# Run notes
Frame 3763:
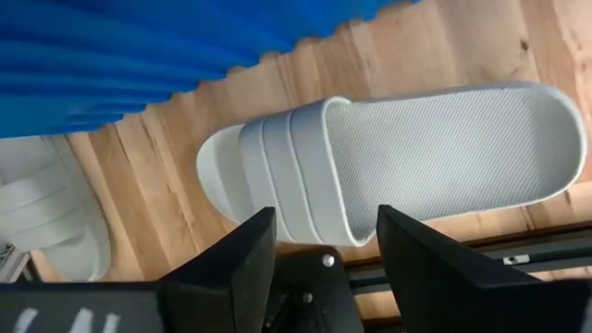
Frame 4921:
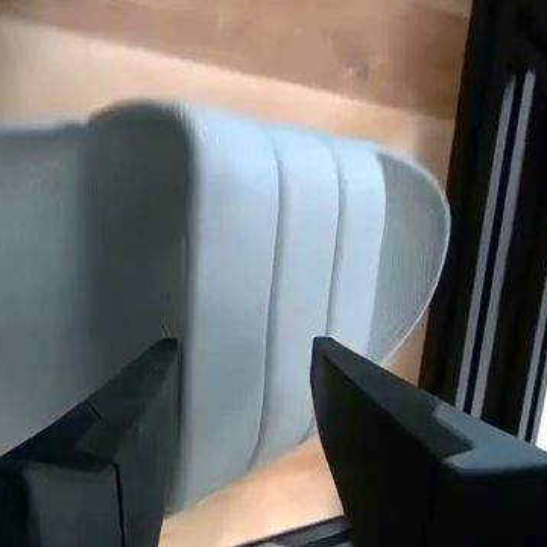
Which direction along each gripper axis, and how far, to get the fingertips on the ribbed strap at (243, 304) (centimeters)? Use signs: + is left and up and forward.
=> [0.2, 1.1, 0.3]
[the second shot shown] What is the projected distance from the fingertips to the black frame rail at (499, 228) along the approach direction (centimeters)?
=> 11.9
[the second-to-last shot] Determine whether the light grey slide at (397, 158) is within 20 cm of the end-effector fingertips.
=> Yes
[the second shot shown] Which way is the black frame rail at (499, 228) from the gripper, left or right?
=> right
